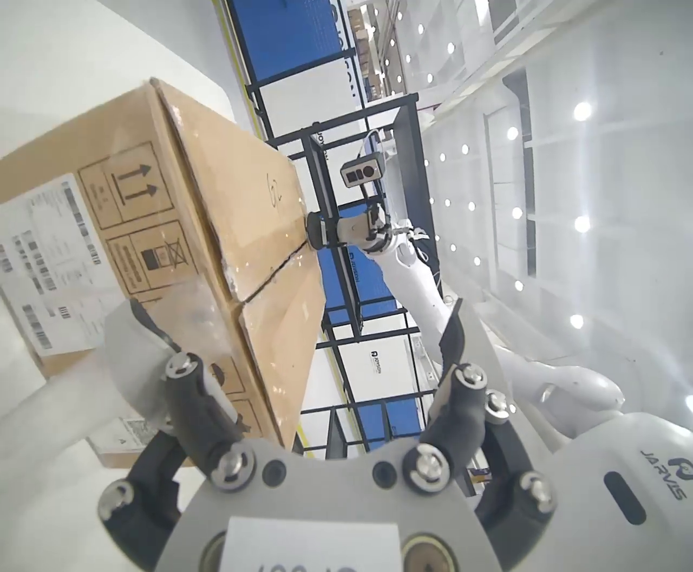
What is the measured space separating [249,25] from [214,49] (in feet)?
2.294

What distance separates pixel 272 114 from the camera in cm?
268.6

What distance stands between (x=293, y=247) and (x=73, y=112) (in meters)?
0.247

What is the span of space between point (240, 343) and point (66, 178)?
128 millimetres

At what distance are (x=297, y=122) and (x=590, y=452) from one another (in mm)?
3176

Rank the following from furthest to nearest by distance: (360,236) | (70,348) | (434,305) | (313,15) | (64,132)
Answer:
1. (313,15)
2. (434,305)
3. (360,236)
4. (70,348)
5. (64,132)

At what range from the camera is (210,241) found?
0.141m

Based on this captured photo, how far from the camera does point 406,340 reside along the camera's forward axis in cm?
359.3

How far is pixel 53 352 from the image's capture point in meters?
0.166

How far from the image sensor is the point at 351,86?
8.141 feet

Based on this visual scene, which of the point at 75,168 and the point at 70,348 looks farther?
the point at 70,348

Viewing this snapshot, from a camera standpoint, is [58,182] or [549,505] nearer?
[549,505]

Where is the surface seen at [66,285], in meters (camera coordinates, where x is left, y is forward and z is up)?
(0.160, 0.147, 0.003)

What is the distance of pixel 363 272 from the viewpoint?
10.450 feet

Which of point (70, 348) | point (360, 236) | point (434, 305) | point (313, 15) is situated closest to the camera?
point (70, 348)

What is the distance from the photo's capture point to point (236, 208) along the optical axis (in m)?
0.169

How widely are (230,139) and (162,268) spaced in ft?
0.355

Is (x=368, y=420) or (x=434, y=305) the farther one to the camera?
(x=368, y=420)

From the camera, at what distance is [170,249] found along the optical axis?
0.136 meters

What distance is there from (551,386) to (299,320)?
563mm

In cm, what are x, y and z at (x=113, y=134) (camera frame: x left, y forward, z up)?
(10.6, 11.9, 7.7)

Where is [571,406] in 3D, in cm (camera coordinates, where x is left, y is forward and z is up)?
(-46.1, 46.6, -22.1)

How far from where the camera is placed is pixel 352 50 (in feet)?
7.678
